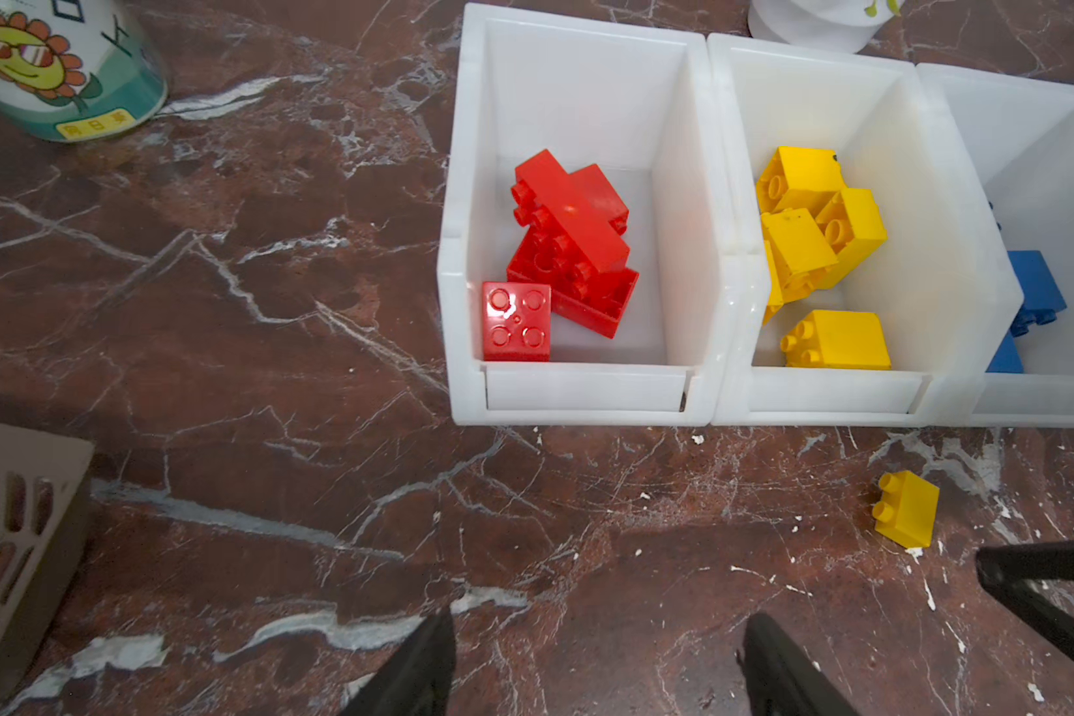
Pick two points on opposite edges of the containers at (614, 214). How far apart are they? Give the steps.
True span ≈ 11.9 cm
Opposite edges: (444, 213), (732, 216)
Apparent span = √((732 − 444)² + (216 − 213)²) = 288 px
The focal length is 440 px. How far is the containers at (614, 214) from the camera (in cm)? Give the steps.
Distance = focal length × true span / apparent span = 440 × 11.9 / 288 = 18.2 cm
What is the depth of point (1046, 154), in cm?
27.6
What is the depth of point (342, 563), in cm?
19.8
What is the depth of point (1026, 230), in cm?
28.7
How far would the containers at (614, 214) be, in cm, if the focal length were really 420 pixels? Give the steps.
Distance = focal length × true span / apparent span = 420 × 11.9 / 288 = 17.4 cm
